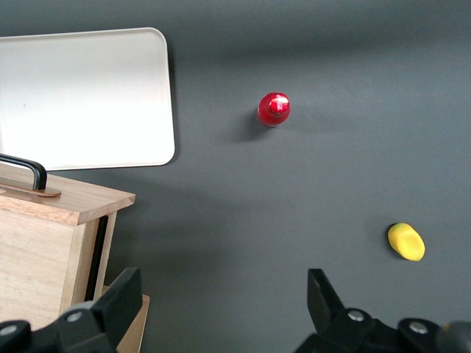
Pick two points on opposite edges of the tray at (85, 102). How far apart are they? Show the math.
True size: about 27.1 cm
Edge pixels: (81, 32), (88, 168)
Size in pixels = sqrt((88 - 81)^2 + (168 - 32)^2) = 136 px
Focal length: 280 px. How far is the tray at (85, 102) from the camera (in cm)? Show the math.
Distance = focal length * true size / size in pixels = 280 * 27.1 / 136 = 55.8 cm
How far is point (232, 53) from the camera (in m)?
0.559
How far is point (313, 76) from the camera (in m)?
0.562
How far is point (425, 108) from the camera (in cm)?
56.5
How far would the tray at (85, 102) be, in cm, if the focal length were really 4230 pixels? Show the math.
Distance = focal length * true size / size in pixels = 4230 * 27.1 / 136 = 842.9 cm
